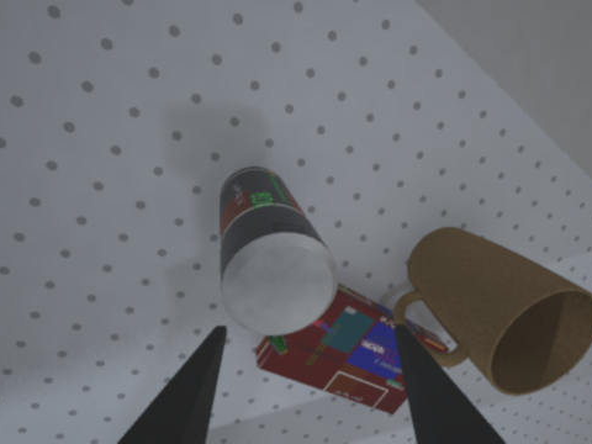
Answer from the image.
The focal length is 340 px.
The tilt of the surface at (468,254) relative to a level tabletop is 86°.
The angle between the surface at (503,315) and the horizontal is 90°.
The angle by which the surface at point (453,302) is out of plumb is 3°.
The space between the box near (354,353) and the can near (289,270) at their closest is 60 millimeters.
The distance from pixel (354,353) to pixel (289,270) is 214 millimeters.
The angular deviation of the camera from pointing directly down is 25°.
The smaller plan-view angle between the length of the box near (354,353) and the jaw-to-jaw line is 36°.
